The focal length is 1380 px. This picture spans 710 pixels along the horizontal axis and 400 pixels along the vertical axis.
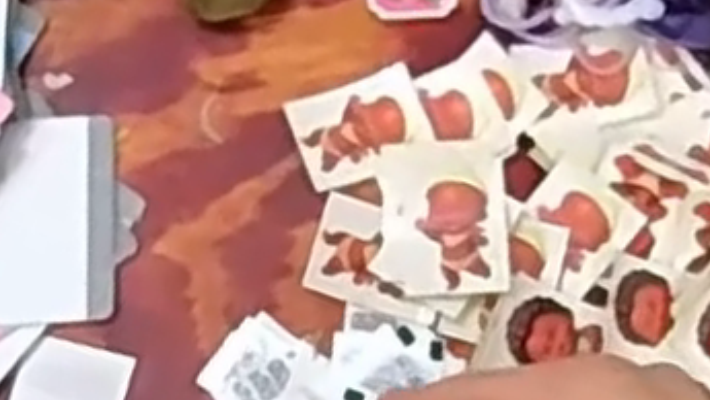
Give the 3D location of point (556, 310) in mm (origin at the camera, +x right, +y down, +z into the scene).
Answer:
(58, 31, 398)

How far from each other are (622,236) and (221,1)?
0.140m

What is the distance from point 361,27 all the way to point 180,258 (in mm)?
90

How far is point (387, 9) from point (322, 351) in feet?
0.354

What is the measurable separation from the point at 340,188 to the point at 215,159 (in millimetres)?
40

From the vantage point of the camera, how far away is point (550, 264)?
40.2 cm

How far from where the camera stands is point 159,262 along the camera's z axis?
0.408 m

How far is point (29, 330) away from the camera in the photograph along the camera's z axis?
1.316 ft

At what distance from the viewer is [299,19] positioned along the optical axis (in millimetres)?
427

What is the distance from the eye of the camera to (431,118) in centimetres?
41.2

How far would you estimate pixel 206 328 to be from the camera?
40.2 cm

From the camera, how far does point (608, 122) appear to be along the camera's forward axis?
1.336ft

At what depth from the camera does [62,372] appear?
39.8 cm

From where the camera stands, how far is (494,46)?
1.362 feet

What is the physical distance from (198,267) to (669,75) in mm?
150

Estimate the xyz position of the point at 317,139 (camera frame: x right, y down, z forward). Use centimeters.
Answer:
(-1.1, -1.8, 41.2)

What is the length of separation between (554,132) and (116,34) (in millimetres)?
139

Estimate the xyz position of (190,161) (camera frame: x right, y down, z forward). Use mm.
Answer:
(-50, -11, 416)
